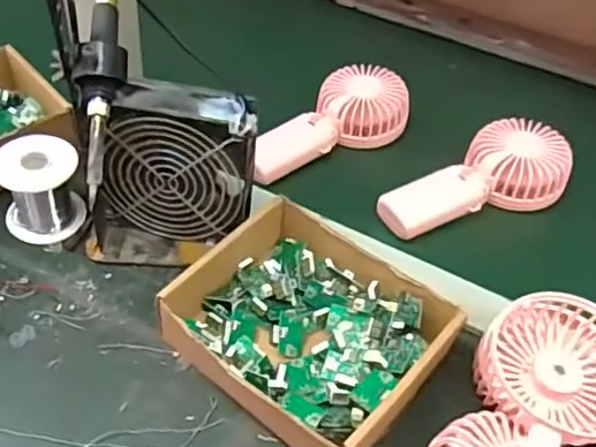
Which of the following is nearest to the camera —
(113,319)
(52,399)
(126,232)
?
(52,399)

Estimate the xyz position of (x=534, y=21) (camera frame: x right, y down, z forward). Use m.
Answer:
(0.271, -0.233, 0.785)

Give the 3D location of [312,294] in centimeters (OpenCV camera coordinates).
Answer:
(1.1, 5.3, 48.1)

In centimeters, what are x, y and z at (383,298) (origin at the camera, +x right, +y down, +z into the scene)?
(6.2, 5.5, 47.9)

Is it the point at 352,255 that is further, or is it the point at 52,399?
the point at 352,255

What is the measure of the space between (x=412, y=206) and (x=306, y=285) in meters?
0.132

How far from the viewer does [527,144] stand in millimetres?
590

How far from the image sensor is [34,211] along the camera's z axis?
507 millimetres

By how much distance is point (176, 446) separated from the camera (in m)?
0.411

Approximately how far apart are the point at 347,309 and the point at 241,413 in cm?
10.6

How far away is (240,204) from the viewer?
494 millimetres

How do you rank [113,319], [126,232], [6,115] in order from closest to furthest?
[113,319] < [126,232] < [6,115]

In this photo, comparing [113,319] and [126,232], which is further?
[126,232]

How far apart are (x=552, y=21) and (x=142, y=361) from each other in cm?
61.1

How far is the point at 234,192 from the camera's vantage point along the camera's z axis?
1.594 feet

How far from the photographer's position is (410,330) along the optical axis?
1.491 feet

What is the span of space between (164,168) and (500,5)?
0.515 m

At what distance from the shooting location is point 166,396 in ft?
1.416

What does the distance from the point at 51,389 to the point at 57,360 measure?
2.3 cm

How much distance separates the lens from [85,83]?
39.5 centimetres

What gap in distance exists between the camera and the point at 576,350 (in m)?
0.425

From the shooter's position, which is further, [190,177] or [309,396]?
[190,177]

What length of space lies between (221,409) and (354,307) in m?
0.118
